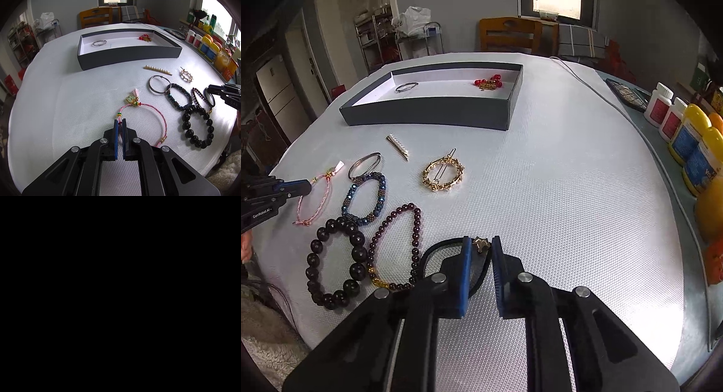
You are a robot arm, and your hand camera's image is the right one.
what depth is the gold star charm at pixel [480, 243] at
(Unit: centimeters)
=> 13.1 cm
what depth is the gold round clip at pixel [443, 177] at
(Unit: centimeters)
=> 17.4 cm
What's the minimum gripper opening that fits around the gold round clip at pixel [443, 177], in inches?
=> 1.6 in
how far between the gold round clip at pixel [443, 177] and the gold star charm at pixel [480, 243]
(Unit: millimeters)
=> 77 mm
